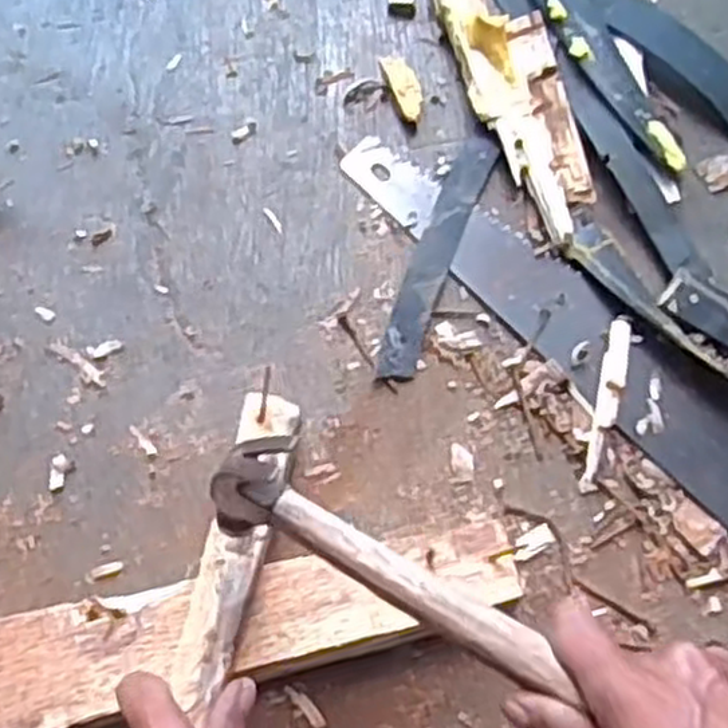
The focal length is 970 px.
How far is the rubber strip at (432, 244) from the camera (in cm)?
65.0
